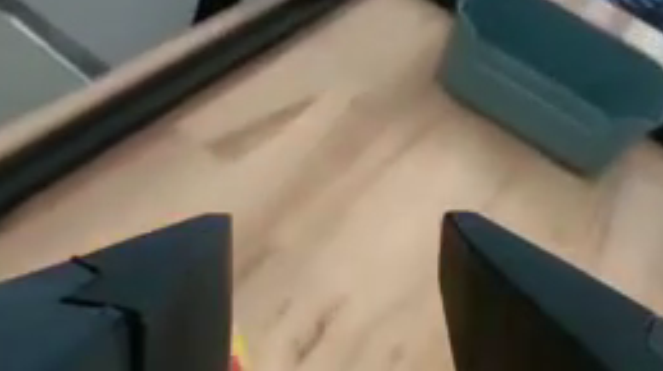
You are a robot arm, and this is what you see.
how far is the spot at pixel <331, 175> from the spot at pixel <328, 44> in real life
(Unit: centimeters) Answer: 13.4 centimetres.
how far is the spot at pixel <597, 257> from the spot at pixel <631, 95> in real life
(Unit: centimeters) Answer: 14.8 centimetres.
how far is the spot at pixel <241, 295> from the spot at pixel <252, 175> in real life
(Unit: centimeters) Answer: 8.4 centimetres.
how far away is the spot at pixel <331, 175> from the camera in this shot
(Unit: centimeters) Answer: 49.2 centimetres.
Of the spot at pixel <328, 44> and the spot at pixel <241, 295>, which lies nearer to the camera? Answer: The spot at pixel <241, 295>.
closest to cam between the spot at pixel <631, 95> and the spot at pixel <252, 175>? Answer: The spot at pixel <252, 175>.
How far from the camera would you say the spot at pixel <597, 257> is? (Unit: centimeters) Answer: 52.9 centimetres.
Tell me the distance from the viewpoint to the spot at pixel <154, 85>. (Unit: centimeters) Answer: 47.2 centimetres.
